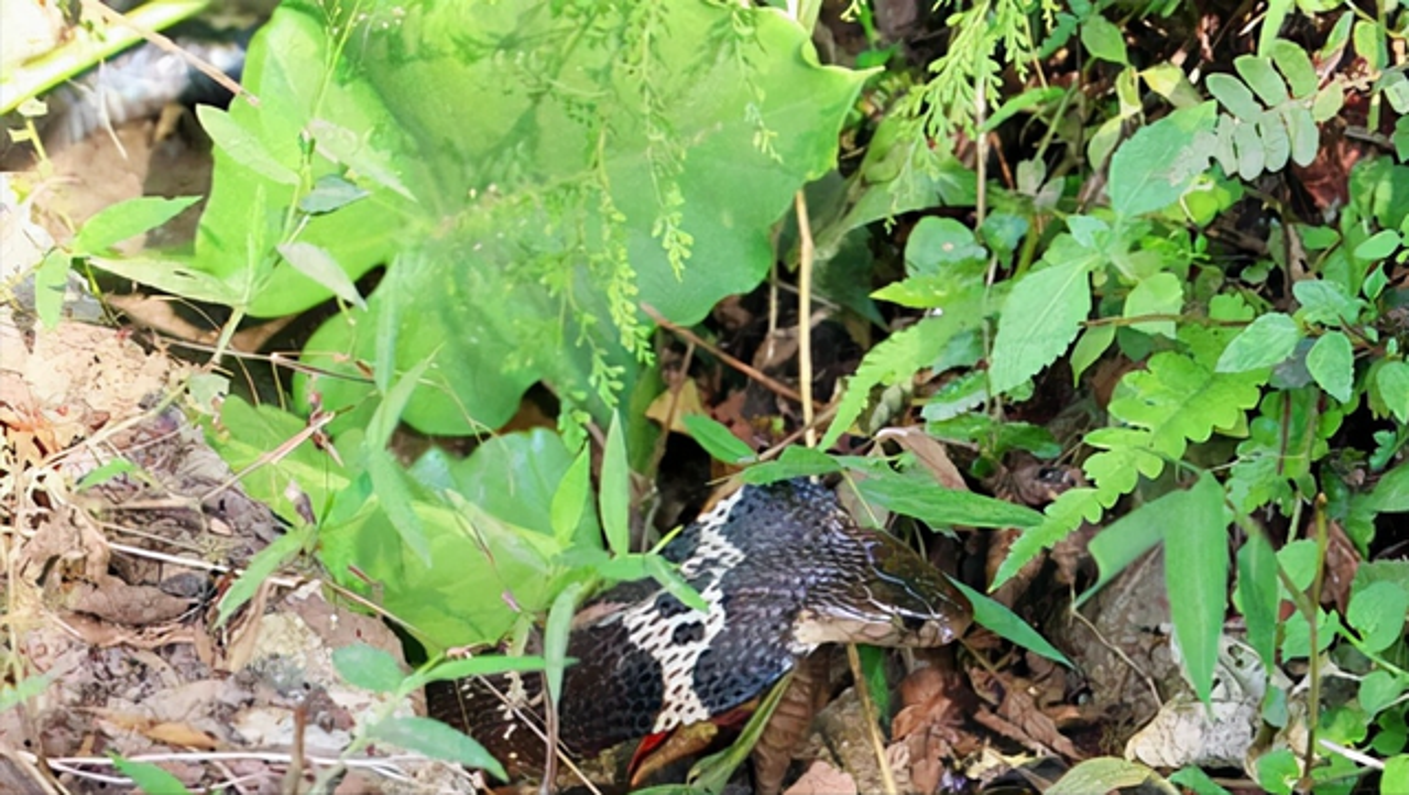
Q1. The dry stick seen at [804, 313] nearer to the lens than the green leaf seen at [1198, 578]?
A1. Nope.

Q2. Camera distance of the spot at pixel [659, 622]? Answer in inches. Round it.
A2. That's 20 inches.

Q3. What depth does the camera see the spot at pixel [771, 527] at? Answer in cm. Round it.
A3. Roughly 52 centimeters.

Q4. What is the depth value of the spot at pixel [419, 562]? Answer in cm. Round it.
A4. Around 50 centimeters.

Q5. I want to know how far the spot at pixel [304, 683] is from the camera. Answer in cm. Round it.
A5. Depth: 45 centimeters.

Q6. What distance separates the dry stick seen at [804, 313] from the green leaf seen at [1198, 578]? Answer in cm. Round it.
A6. Best guess: 19 centimeters.

